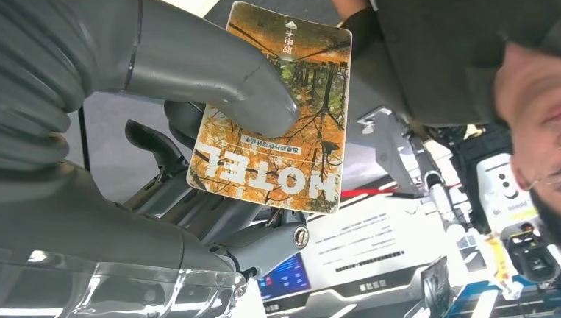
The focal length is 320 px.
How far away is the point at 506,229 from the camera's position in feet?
4.961

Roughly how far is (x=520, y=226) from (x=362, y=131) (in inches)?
97.90

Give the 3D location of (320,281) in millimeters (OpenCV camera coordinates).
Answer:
(948, 2871, 7302)

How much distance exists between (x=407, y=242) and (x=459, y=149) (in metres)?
5.160

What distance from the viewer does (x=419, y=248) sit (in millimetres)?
6098

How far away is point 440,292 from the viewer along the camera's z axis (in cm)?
439.0

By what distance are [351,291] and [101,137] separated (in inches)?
242.49

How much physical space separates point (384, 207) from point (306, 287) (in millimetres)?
2638

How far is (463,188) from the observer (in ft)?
5.364

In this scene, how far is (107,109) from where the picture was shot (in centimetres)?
200.8

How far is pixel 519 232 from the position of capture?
1.510m

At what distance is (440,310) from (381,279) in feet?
7.388

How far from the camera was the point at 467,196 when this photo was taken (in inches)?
63.46

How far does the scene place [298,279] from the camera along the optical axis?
747.3cm

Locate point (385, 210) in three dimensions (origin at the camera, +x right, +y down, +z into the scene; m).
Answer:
(2.222, 1.098, 6.625)

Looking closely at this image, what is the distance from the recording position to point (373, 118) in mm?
3522

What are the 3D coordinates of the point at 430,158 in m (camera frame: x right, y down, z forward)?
(0.831, -0.002, 1.739)
